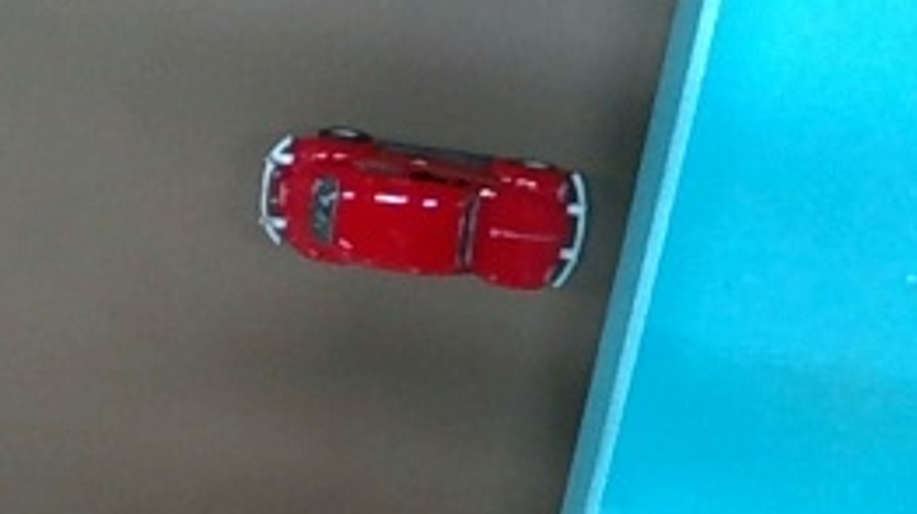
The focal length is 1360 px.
- toy pixel: (421, 204)
